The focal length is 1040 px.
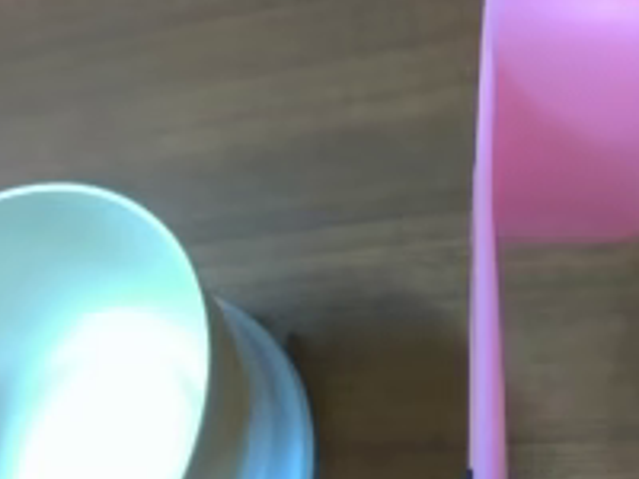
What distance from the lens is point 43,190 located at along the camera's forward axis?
15.31 inches

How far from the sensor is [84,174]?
539 millimetres

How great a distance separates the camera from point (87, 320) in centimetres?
42.7

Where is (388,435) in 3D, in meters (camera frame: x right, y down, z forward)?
(0.028, 0.075, 0.403)

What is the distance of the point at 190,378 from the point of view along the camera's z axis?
1.322ft

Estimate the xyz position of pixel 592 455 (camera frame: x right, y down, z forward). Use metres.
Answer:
(0.098, 0.077, 0.365)

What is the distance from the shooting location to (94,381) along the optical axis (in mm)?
424

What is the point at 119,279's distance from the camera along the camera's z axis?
413 millimetres

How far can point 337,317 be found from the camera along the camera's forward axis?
0.438m

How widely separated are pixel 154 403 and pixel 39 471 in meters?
0.052

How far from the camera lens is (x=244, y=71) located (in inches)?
20.73

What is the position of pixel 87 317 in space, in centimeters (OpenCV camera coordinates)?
(-8.7, 3.0, 42.7)

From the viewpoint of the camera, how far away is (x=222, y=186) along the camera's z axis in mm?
497

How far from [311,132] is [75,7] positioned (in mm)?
192

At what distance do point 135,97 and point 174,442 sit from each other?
21.5cm

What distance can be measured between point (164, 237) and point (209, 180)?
151 millimetres
